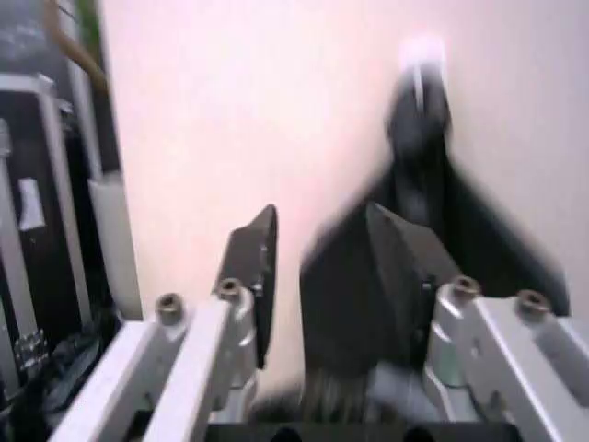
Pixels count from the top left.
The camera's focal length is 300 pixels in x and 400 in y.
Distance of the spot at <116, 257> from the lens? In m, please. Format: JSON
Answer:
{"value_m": 0.950}
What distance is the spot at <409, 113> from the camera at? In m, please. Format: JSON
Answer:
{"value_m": 0.326}
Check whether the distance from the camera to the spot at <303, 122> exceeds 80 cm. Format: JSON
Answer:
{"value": false}
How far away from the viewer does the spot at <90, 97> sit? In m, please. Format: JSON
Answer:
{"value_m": 1.131}
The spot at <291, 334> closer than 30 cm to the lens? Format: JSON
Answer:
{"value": false}
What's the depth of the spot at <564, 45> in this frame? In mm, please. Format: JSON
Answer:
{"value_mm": 286}
